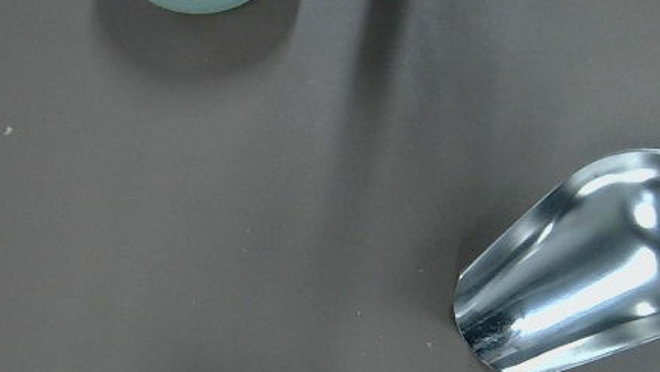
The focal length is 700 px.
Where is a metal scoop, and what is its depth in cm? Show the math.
Pixel: (628, 252)
Endpoints: (585, 167), (643, 341)
Size in pixels = sqrt((643 - 585)^2 + (341 - 167)^2) = 183 px
Actual size ≈ 9.6 cm
Distance from the camera = focal length * actual size / size in pixels = 700 * 9.6 / 183 = 36.7 cm
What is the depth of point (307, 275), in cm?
41.7
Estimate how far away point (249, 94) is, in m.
0.440
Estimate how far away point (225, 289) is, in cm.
42.0
